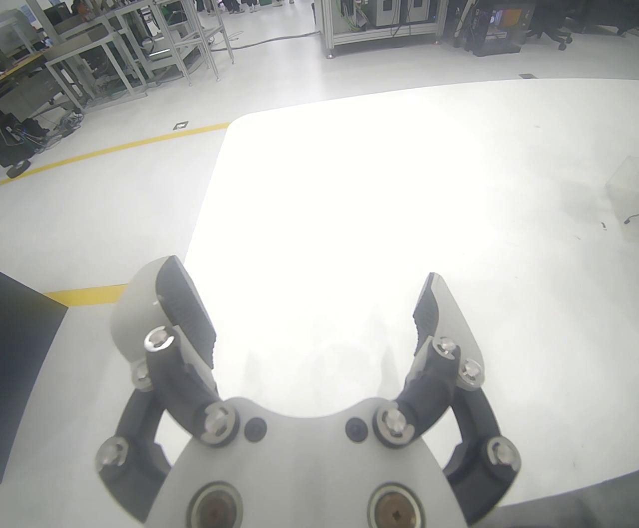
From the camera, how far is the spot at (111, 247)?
About 139.6 cm.
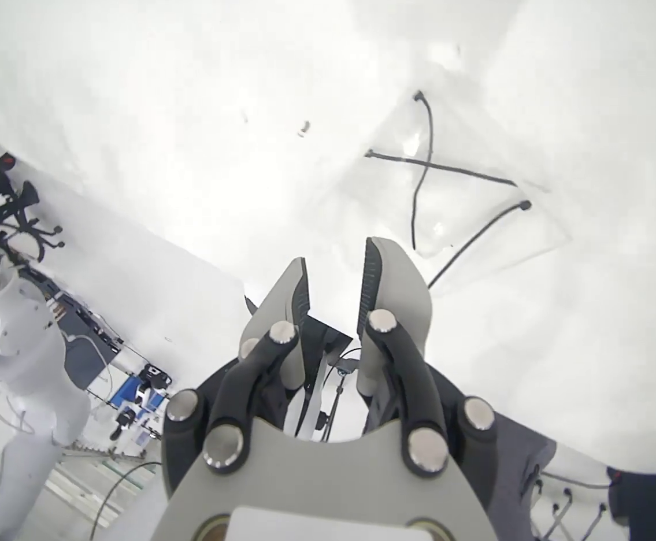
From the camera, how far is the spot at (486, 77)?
About 11.7 cm.
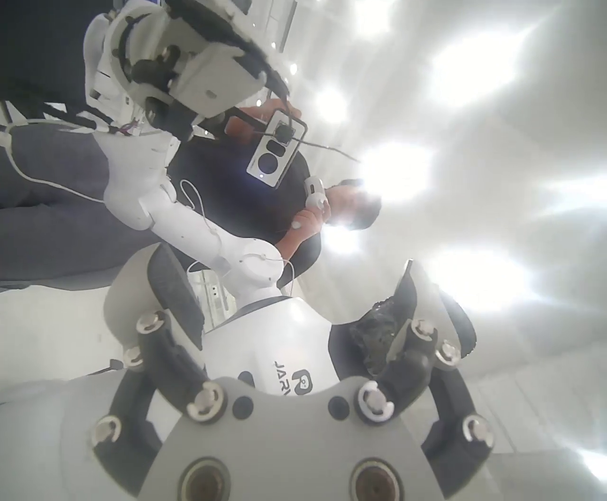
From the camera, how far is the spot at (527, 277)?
About 334.0 cm.
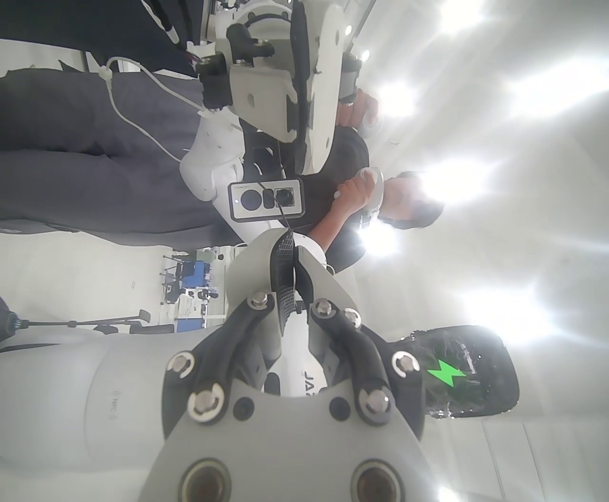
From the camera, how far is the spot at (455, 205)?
About 404.1 cm.
